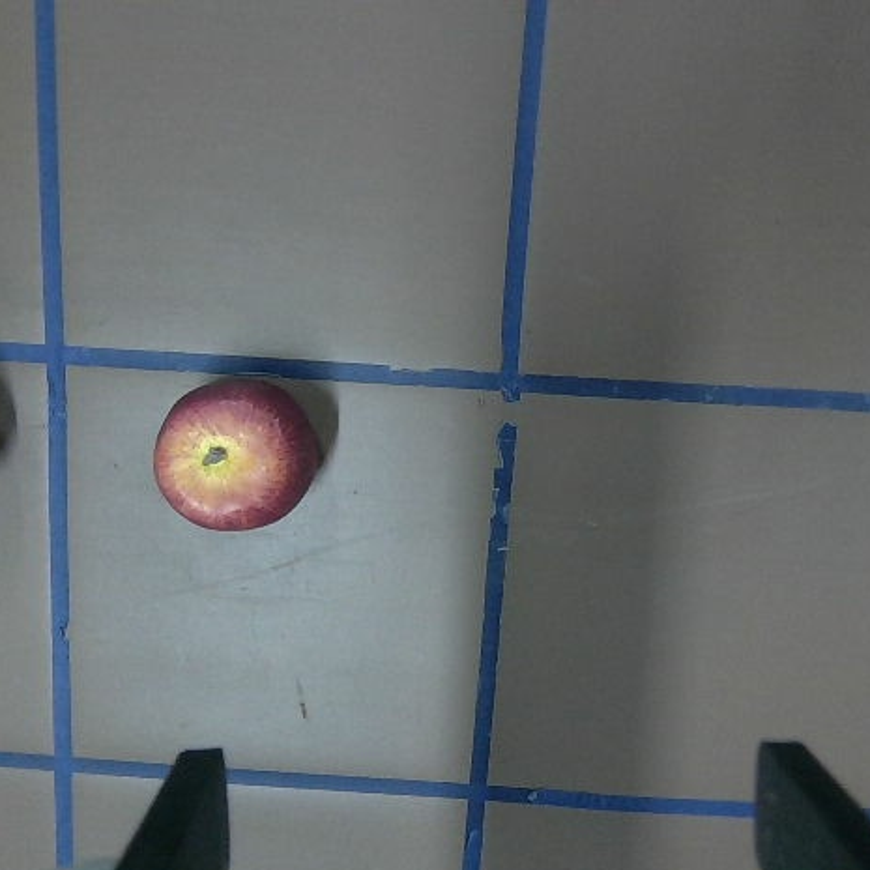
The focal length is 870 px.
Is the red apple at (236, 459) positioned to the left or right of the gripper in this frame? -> left
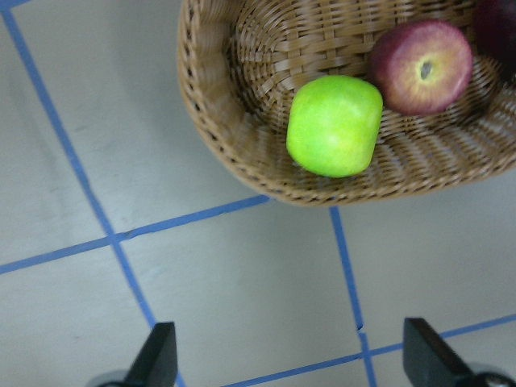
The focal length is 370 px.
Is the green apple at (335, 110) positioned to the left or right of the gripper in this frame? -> right
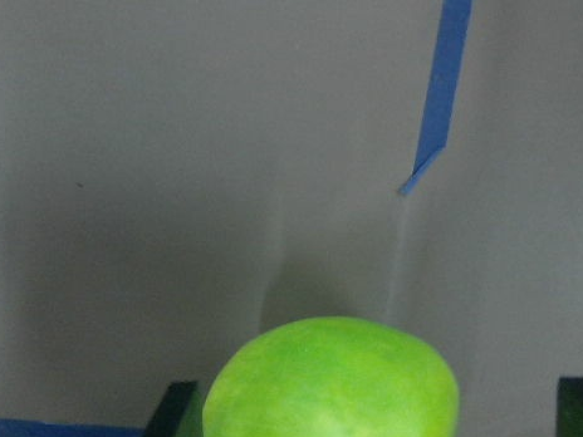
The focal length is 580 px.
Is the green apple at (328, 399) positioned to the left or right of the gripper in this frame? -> left
